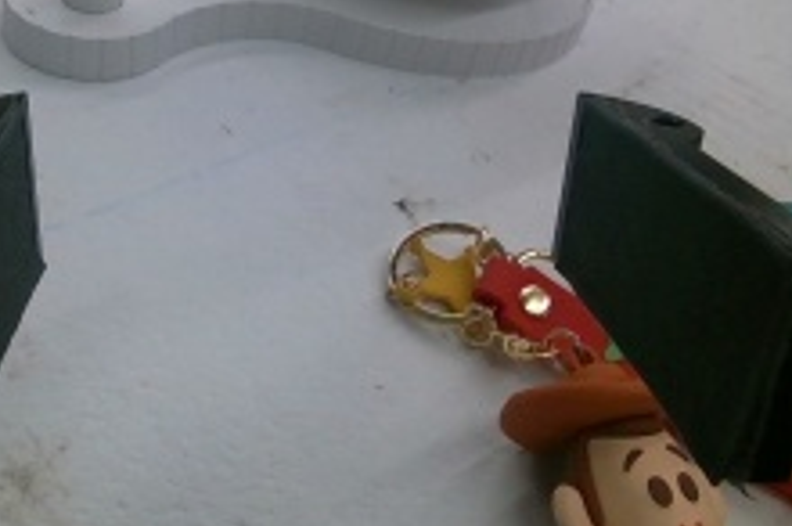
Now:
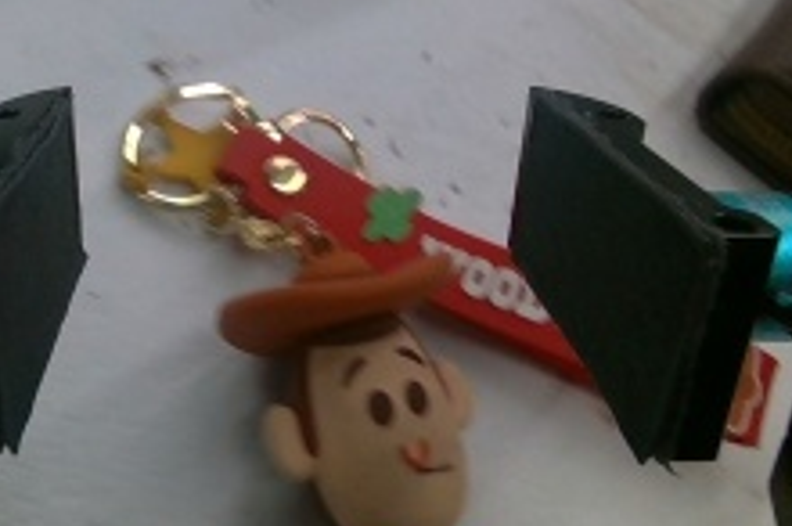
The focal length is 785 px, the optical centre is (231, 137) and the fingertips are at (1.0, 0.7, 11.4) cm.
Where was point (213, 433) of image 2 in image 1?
[494, 510]
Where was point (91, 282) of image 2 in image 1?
[377, 377]
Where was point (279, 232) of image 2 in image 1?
[536, 346]
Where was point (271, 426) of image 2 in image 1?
[560, 502]
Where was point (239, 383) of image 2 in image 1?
[510, 471]
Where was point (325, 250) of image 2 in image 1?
[587, 361]
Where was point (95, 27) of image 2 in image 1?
[348, 169]
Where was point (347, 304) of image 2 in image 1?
[624, 403]
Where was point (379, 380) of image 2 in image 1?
[656, 468]
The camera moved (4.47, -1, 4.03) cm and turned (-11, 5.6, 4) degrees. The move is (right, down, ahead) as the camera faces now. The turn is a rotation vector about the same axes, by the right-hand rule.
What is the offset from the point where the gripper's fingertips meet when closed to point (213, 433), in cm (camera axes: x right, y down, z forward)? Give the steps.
Match in image 1: (494, 510)
Lens distortion: small
Without the rotation = (494, 510) rotated by (11, -5.6, -4) degrees = (415, 317)
Parallax in x = 415 - 213 = 202 px
Pixels from centre = 415 - 231 = 184 px
Depth = (focal length · move right - pixels from centre · move ahead) / parallax = (785 · 4.47 - 184 · 4.03) / 202 = (3508.95 - 741.52) / 202 = 2767.43 / 202 = 13.7 cm
Right of the camera = (x - centre x) · depth / focal length = (213 - 231) · 13.7 / 785 = -0.3 cm
Down from the camera = (y - centre y) · depth / focal length = (433 - 137) · 13.7 / 785 = 5.2 cm
From the fingertips = (right, down, depth) - fingertips = (-0.3, 5.2, 13.7) - (1.0, 0.7, 11.4) = (-1.3, 4.5, 2.3) cm
Between the fingers? no
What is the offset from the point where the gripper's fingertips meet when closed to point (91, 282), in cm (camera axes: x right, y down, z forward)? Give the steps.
Match in image 1: (377, 377)
Lens distortion: small
Without the rotation = (377, 377) rotated by (11, -5.6, -4) degrees = (305, 210)
Parallax in x = 305 - 91 = 214 px
Pixels from centre = 305 - 231 = 74 px
Depth = (focal length · move right - pixels from centre · move ahead) / parallax = (785 · 4.47 - 74 · 4.03) / 214 = (3508.95 - 298.22) / 214 = 3210.73 / 214 = 15.0 cm
Right of the camera = (x - centre x) · depth / focal length = (91 - 231) · 15.0 / 785 = -2.7 cm
Down from the camera = (y - centre y) · depth / focal length = (282 - 137) · 15.0 / 785 = 2.8 cm
From the fingertips = (right, down, depth) - fingertips = (-2.7, 2.8, 15.0) - (1.0, 0.7, 11.4) = (-3.7, 2.1, 3.6) cm
Between the fingers? no
